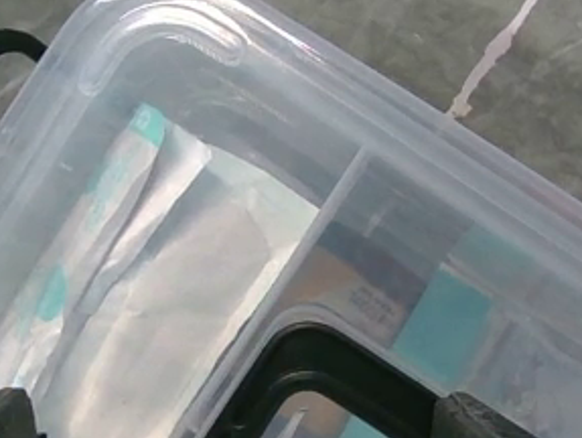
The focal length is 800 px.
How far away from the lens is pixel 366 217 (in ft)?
0.513

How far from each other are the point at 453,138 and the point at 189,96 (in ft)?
0.169

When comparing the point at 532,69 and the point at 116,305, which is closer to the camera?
the point at 116,305

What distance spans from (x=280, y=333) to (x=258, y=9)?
0.206 feet

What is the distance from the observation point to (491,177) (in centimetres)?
15.4

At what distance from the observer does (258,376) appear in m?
0.151

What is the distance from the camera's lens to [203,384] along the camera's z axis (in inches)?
6.09

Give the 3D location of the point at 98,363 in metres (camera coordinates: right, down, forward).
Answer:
(-0.039, 0.030, 0.160)

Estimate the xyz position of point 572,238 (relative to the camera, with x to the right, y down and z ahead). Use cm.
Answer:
(5.3, 0.4, 15.2)

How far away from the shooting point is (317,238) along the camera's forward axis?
156mm

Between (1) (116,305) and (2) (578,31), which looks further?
(2) (578,31)

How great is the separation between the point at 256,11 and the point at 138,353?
7.1 centimetres

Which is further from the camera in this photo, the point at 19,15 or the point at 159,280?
the point at 19,15

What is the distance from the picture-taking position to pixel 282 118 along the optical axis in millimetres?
157

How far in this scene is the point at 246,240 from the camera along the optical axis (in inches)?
6.21

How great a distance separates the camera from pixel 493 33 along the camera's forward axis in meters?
0.288

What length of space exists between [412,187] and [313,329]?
33mm

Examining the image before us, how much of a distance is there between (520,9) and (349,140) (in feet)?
0.522

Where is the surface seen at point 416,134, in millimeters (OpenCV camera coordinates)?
(24, -16, 156)

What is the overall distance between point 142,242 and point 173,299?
0.013 m

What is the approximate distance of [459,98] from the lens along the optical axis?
0.287m
